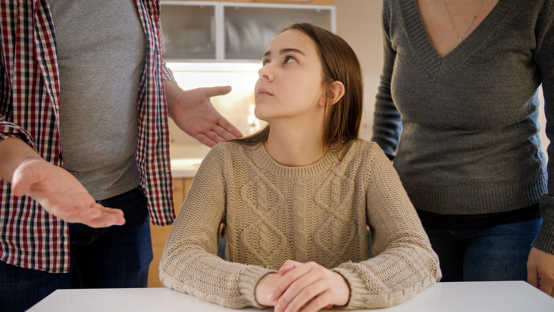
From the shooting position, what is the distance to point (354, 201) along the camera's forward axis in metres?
1.03

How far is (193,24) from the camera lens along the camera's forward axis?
260 cm

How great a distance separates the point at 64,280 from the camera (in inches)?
38.7

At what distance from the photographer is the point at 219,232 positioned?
3.57 ft

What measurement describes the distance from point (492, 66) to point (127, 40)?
0.89 meters

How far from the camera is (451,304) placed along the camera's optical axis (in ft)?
2.31

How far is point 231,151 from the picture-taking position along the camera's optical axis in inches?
43.5

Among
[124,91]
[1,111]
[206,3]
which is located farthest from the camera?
[206,3]

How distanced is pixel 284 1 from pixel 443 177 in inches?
75.6

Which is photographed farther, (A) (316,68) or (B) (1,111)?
(A) (316,68)

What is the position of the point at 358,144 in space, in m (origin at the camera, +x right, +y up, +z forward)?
(0.22, 0.03, 1.10)

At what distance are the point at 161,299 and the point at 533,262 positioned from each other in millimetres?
795

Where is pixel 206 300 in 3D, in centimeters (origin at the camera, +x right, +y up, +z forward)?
(-13, -26, 74)

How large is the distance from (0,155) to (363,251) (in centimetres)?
79

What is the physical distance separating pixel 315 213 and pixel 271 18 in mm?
1963

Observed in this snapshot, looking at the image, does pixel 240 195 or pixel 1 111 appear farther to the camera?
pixel 240 195

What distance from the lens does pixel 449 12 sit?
108 cm

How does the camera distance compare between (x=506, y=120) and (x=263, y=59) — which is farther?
(x=263, y=59)

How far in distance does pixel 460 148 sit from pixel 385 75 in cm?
36

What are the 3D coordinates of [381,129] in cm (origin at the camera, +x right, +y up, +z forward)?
(34, 8, 132)

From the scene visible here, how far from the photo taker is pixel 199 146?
294 cm

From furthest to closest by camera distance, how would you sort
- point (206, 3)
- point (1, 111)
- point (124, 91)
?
point (206, 3) > point (124, 91) > point (1, 111)

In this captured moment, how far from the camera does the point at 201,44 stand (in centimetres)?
262
